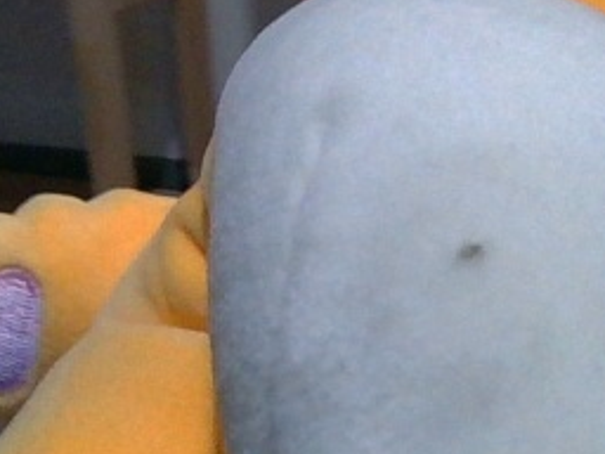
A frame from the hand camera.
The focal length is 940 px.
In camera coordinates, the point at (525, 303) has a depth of 6.5 cm.
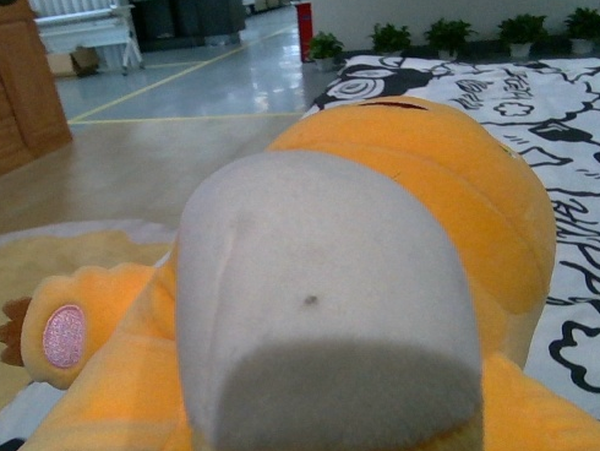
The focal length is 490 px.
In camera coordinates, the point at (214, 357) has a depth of 9.2 cm.
